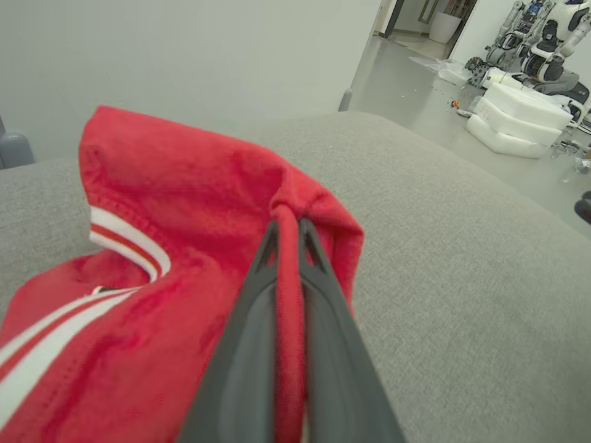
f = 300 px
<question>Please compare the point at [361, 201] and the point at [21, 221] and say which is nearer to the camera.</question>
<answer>The point at [21, 221].</answer>
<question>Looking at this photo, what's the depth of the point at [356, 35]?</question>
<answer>0.881 meters.</answer>
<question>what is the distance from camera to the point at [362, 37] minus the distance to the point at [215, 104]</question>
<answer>0.216 meters.</answer>
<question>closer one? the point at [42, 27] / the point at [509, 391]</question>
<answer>The point at [509, 391].</answer>
